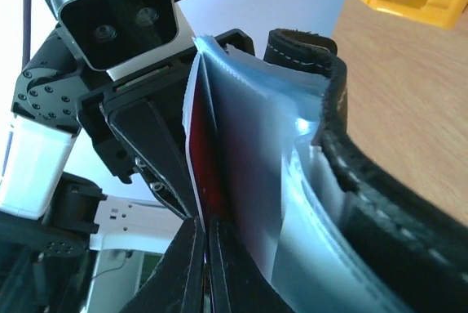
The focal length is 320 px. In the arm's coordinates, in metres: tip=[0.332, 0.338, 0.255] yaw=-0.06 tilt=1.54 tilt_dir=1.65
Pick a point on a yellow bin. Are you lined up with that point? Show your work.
Yellow bin: at (436, 2)
Spot straight below the gripper: (267, 242)
Error right in the picture ≈ 0.056 m
Error up in the picture ≈ 0.237 m
Picture right, in the arm's axes = (cos(yaw), sin(yaw)) = (cos(-0.06), sin(-0.06)) = (0.998, -0.060)
Picture up, in the arm's axes = (-sin(yaw), cos(yaw)) = (0.060, 0.998)
Move = error right × picture right + error up × picture up = 0.056 × (0.998, -0.060) + 0.237 × (0.060, 0.998) = (0.070, 0.233) m
Target = tip + move = (0.332, 0.338) + (0.070, 0.233) = (0.402, 0.571) m
Distance to move = √(0.070² + 0.233²) = 0.243 m
Lined up (within 0.02 m)? 0.243 ≥ 0.02, so no
